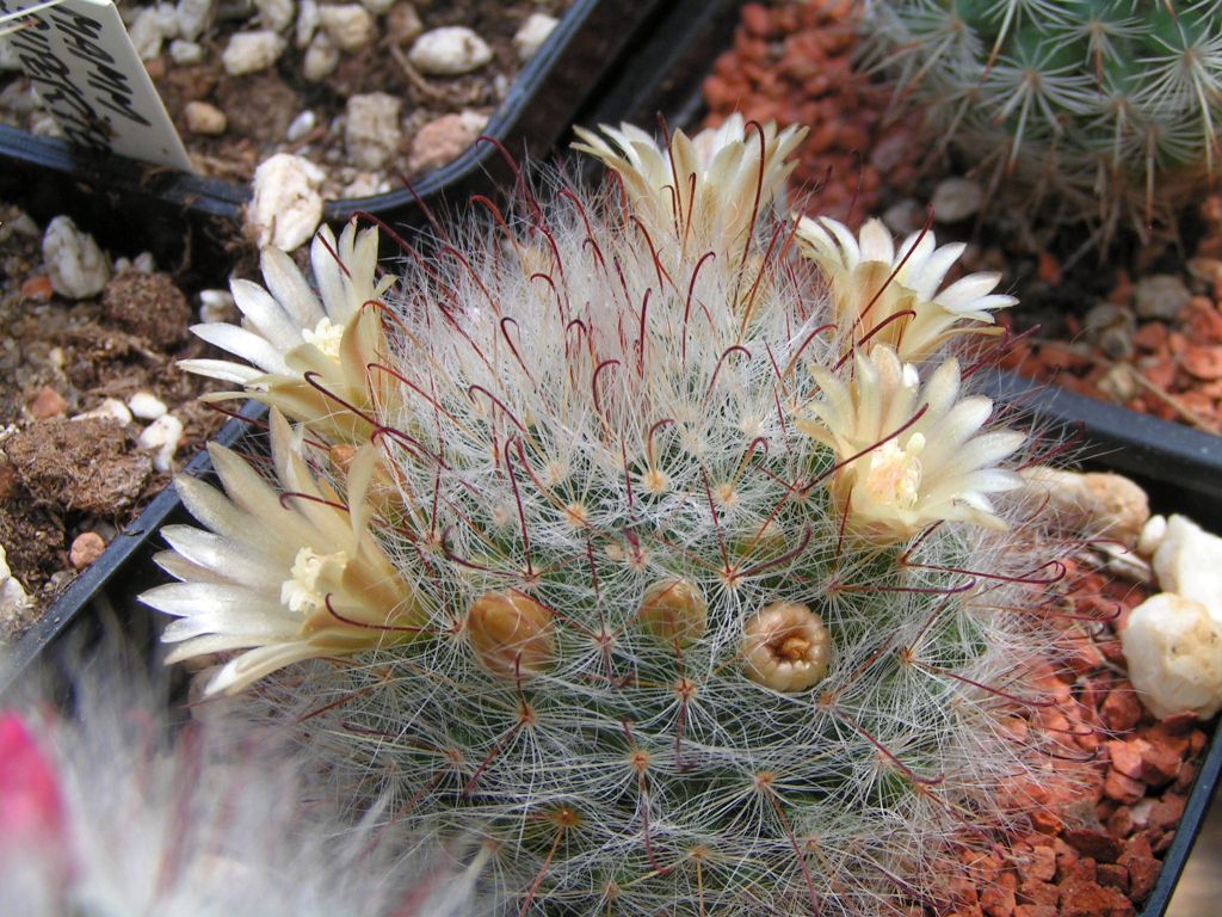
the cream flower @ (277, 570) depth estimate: 0.109m.
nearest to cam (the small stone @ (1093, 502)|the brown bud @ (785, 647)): The brown bud.
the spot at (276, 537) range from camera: 0.110m.
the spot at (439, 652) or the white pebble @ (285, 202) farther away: The white pebble @ (285, 202).
